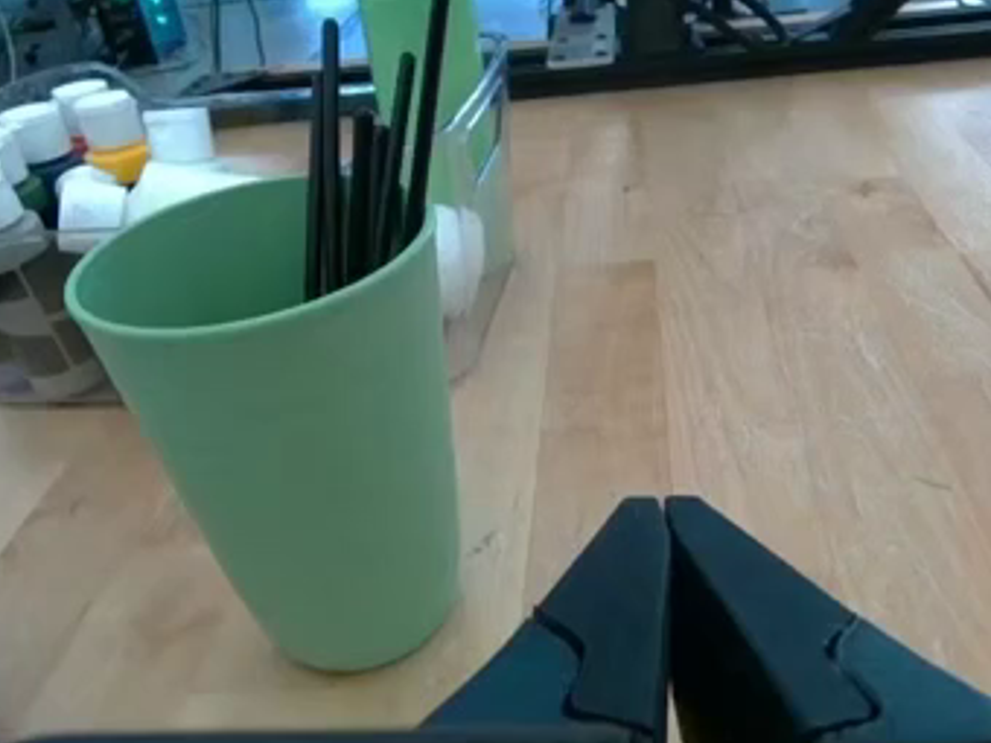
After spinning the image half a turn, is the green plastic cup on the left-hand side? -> no
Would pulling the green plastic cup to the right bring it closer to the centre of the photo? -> yes
